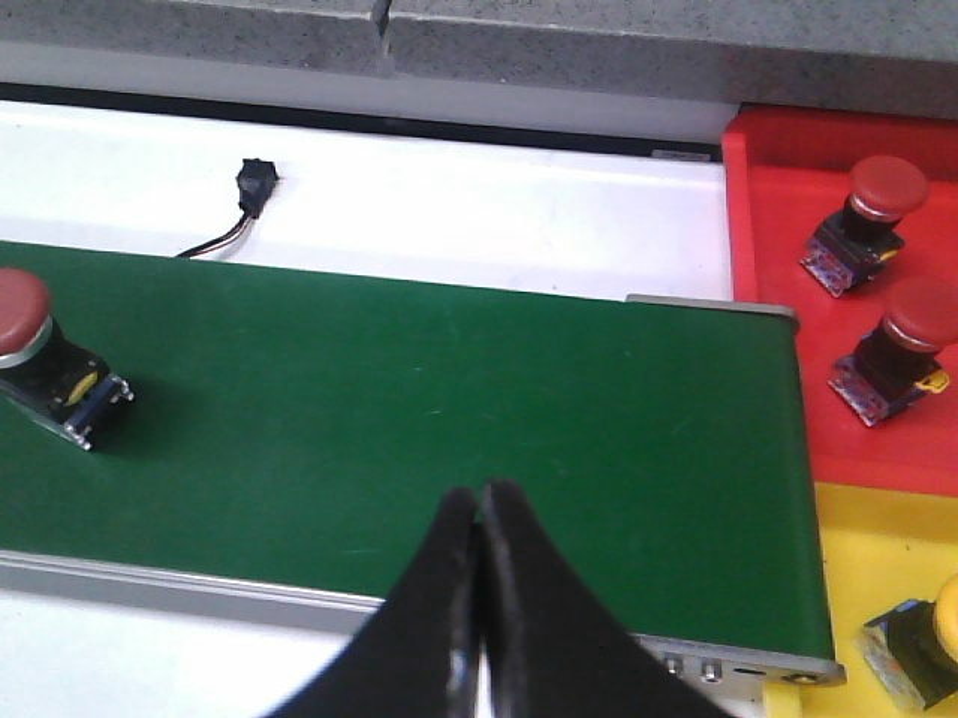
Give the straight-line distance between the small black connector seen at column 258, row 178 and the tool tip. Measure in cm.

40.4 centimeters

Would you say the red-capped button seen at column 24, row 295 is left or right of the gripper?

left

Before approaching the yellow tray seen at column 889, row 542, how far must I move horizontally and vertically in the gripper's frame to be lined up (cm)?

18.8 centimeters right, then 13.7 centimeters down

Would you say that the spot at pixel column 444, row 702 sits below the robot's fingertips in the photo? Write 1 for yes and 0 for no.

1

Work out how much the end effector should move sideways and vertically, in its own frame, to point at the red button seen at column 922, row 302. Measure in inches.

7.6 inches right, then 1.1 inches down

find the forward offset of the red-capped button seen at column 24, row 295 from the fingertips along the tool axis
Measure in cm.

15.7 centimeters

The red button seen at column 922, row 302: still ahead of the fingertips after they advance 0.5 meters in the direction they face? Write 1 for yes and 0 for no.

0

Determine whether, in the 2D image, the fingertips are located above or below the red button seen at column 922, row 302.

below

